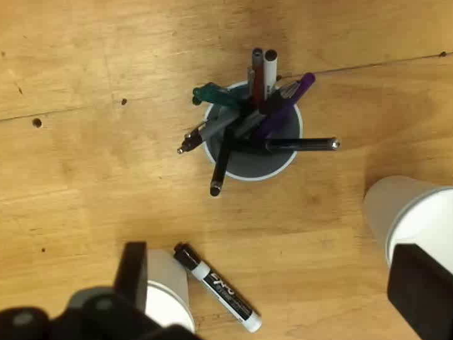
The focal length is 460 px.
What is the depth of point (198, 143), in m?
0.34
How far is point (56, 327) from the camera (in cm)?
11.3
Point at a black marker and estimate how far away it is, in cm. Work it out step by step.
Pixel: (219, 289)
Endpoints: (176, 245), (259, 326)
Size in pixels = √((259 − 176)² + (326 − 245)²) = 116 px
Actual size ≈ 12.3 cm
Distance from the camera = focal length × actual size / size in pixels = 460 × 12.3 / 116 = 48.8 cm
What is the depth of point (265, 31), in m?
0.42
